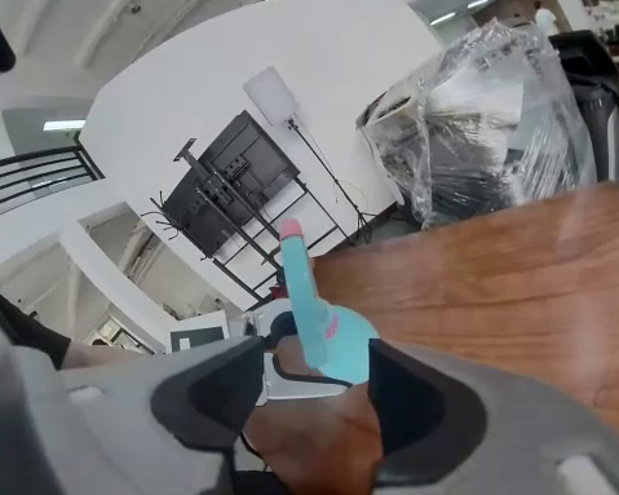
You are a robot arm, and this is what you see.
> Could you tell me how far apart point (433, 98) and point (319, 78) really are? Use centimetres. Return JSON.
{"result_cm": 146.5}
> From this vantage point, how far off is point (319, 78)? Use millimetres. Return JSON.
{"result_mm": 1292}
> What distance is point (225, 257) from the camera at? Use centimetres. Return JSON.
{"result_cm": 182.0}
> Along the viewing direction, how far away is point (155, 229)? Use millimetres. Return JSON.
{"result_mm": 1760}
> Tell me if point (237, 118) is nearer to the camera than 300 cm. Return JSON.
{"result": true}
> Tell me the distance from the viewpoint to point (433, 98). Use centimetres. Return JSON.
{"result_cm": 31.0}
